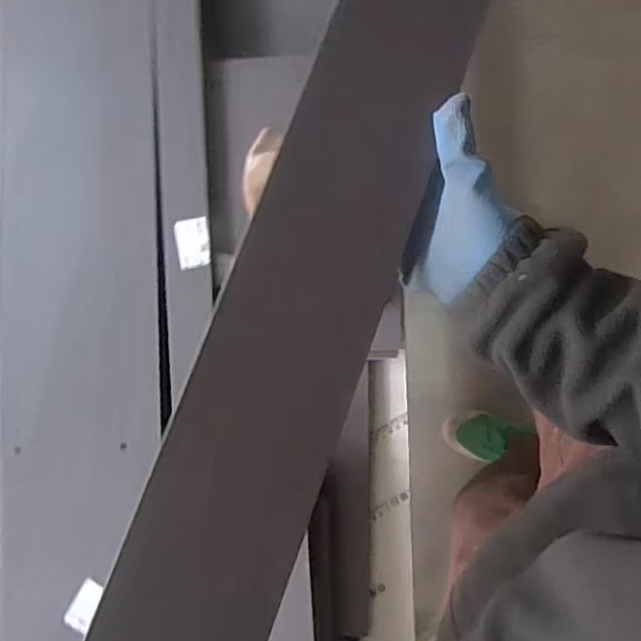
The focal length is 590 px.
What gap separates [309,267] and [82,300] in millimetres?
534

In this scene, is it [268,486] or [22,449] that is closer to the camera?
[268,486]

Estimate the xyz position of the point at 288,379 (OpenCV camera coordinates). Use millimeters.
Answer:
(-16, 35, 393)

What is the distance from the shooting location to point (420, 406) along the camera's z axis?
1.345 m

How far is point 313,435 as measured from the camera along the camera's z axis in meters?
0.393

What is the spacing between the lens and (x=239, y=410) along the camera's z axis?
1.266 feet

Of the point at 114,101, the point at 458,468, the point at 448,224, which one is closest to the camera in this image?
the point at 448,224

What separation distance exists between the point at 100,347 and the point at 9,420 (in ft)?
0.492

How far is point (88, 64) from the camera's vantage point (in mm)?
829

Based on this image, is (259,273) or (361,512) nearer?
(259,273)

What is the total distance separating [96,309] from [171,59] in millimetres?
349

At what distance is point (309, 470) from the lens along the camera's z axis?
39.2 centimetres

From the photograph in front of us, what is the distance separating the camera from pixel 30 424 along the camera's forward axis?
88.0 centimetres

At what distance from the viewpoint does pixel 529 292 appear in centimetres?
33.7

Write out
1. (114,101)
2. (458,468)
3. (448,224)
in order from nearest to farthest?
(448,224)
(114,101)
(458,468)

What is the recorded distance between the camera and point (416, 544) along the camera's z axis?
1359mm

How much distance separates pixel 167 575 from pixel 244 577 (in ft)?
0.141

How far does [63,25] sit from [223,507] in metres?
0.744

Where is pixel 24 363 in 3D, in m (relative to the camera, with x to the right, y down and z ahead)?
(-0.373, 0.046, 0.865)

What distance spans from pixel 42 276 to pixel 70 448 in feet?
0.756

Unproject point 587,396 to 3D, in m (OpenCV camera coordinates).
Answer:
(0.162, 0.046, 0.343)

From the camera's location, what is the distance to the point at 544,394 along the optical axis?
36.2cm

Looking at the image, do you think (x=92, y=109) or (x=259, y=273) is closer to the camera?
(x=259, y=273)
